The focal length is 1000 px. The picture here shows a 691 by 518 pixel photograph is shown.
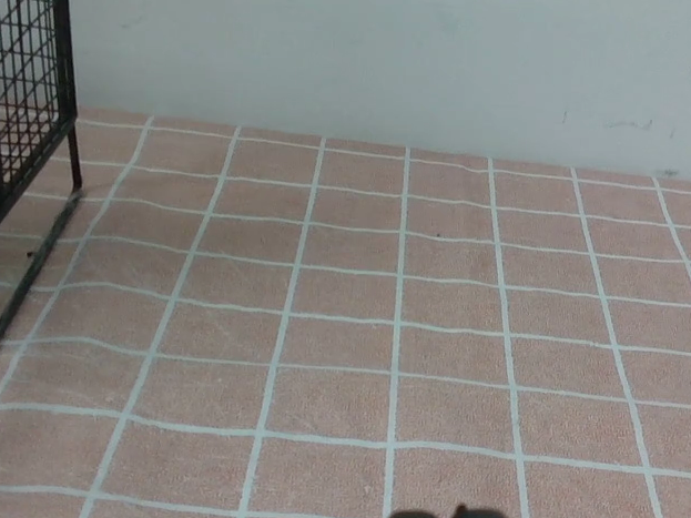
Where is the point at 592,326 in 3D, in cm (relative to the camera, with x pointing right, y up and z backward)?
(11.2, -3.1, -45.0)

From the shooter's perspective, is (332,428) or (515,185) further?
(515,185)

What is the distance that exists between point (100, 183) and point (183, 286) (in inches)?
4.16

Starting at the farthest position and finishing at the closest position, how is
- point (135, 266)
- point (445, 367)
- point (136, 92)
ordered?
point (136, 92) → point (135, 266) → point (445, 367)

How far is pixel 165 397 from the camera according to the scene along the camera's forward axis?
1.252 ft

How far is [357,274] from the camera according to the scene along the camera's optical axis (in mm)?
472

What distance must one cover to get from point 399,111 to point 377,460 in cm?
28.3

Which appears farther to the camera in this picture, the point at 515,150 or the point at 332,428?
the point at 515,150

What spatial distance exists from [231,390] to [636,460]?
15.7cm

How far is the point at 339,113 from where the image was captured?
59.9cm

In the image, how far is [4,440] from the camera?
0.355m

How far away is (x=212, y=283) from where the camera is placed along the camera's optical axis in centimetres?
45.3

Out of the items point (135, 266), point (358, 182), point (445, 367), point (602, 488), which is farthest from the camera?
point (358, 182)

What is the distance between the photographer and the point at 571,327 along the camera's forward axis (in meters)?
0.447

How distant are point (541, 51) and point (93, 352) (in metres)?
0.308

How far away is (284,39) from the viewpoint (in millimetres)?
580

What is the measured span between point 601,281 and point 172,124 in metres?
0.265

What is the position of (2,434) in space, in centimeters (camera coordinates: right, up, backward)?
(-11.9, -6.2, -35.8)

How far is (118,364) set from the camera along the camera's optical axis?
39.7cm

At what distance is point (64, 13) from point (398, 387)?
22.8 cm

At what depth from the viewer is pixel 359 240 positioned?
50.0cm

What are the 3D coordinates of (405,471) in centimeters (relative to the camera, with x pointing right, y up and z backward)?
(2.1, -7.7, -35.7)

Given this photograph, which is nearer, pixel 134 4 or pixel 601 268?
pixel 601 268
